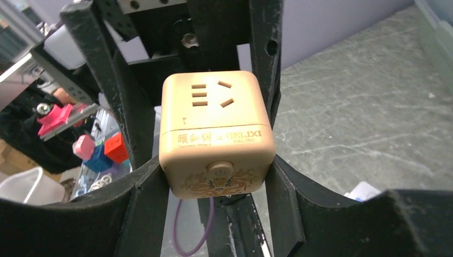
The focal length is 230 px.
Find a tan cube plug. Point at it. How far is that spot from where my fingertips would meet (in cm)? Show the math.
Where the fingertips would meet: pixel (221, 156), depth ≈ 14.9 cm
Tan cube plug: pixel (216, 134), depth ≈ 10.9 cm
Ahead = object depth - fingertip depth = 10.9 - 14.9 = -4.0 cm
Right of the fingertips ≈ -0.1 cm
Down from the fingertips ≈ -1.6 cm
Straight-line distance = √(ahead² + right² + down²) = √((-4.0)² + (-0.1)² + (-1.6)²) = 4.3 cm
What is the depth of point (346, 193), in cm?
42.5
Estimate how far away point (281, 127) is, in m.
0.597
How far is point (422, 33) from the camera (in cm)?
55.0
